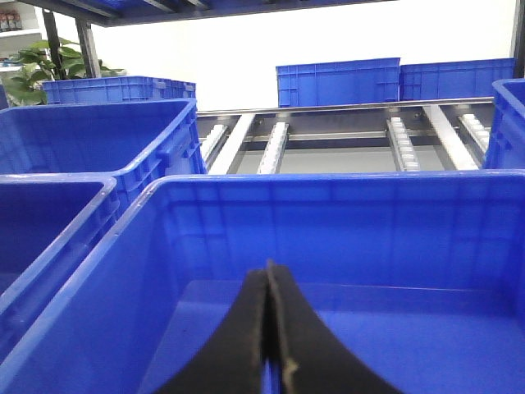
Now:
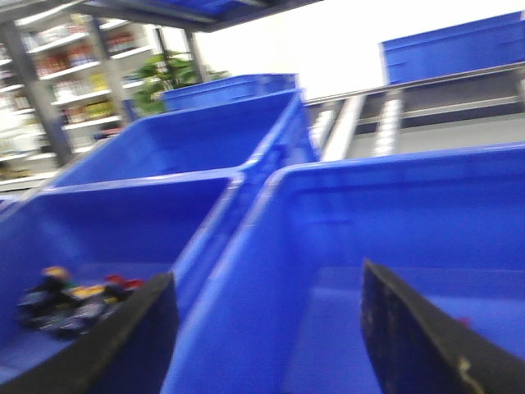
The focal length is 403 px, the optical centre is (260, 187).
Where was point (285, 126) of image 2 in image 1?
[170, 135]
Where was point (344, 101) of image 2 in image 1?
[237, 117]
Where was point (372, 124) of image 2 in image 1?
[260, 142]
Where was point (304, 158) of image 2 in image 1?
[191, 168]
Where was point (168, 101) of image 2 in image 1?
[50, 92]
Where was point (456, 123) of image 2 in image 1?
[334, 150]
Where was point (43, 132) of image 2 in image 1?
out of view
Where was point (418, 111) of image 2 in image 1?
[303, 135]
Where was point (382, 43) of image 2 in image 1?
[277, 68]
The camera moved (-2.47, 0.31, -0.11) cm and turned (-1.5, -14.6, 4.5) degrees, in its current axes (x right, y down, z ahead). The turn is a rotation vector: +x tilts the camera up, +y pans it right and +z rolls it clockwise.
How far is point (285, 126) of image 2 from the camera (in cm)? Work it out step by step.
Same point in image 1: (170, 135)
Lens distortion: small
With the camera's turn undone = (170, 135) rotated by (1.5, 14.6, -4.5) degrees = (270, 129)
Parallax in x = 270 - 285 = -15 px
Pixels from centre = 270 - 260 = 10 px
Depth = (focal length × move right - pixels from centre × move ahead) / parallax = (403 × (-2.47) - 10 × (-0.11)) / (-15) = (-995.41 - (-1.1)) / (-15) = -994.31 / (-15) = 66.3 cm
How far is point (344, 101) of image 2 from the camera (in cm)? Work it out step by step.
Same point in image 1: (237, 117)
Lens distortion: small
With the camera's turn undone = (237, 117) rotated by (1.5, 14.6, -4.5) degrees = (335, 103)
Parallax in x = 335 - 344 = -9 px, too small to triangulate
Depth by eye ≈ 111.2 cm
